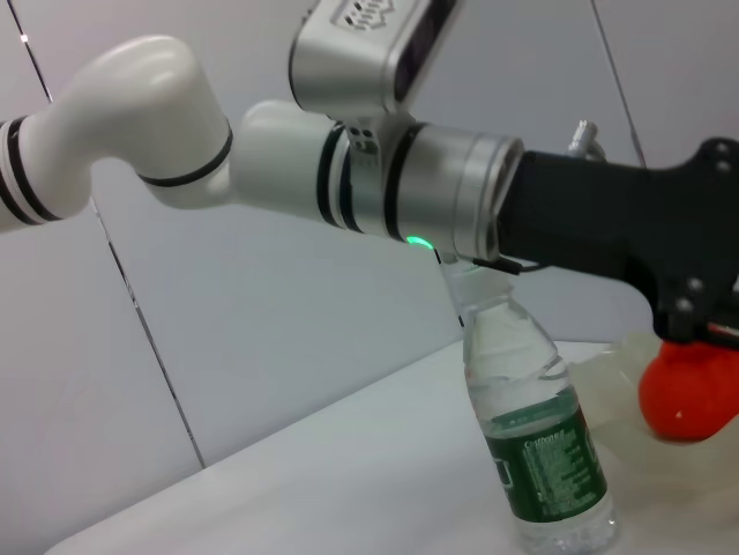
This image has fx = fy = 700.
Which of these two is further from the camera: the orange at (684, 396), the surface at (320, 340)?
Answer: the surface at (320, 340)
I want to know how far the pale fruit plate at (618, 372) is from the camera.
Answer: 565 mm
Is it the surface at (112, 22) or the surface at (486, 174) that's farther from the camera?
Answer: the surface at (112, 22)
